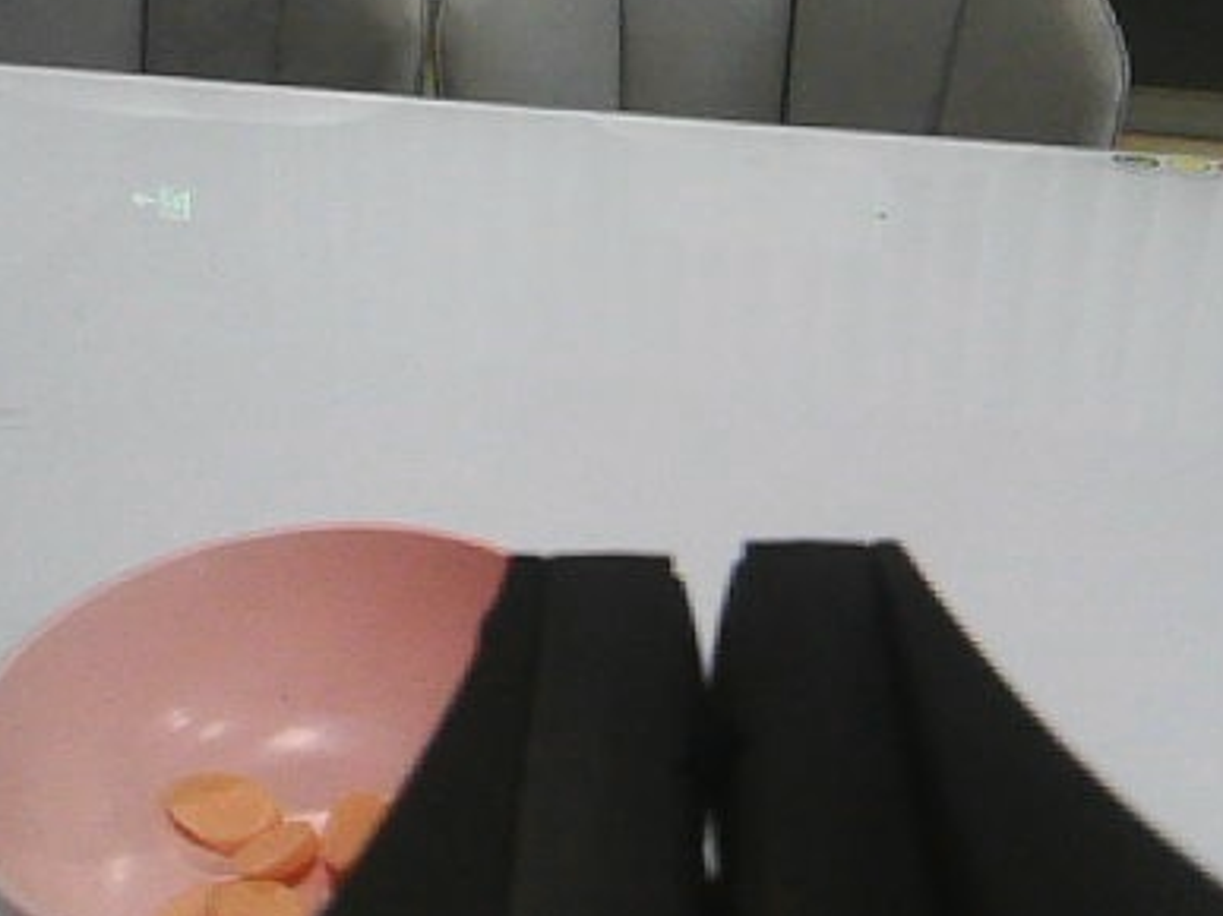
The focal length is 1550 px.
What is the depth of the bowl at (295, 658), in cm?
35.9
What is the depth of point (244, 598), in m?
0.374
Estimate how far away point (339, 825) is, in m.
0.358
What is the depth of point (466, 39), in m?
1.078
